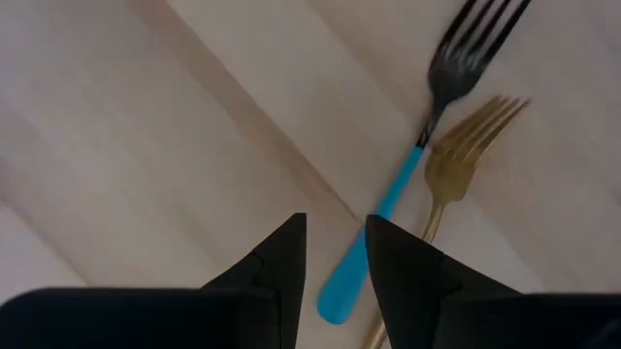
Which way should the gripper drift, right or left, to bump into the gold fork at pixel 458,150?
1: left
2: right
2: right
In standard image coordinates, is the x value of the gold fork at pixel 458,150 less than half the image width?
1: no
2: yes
1: no
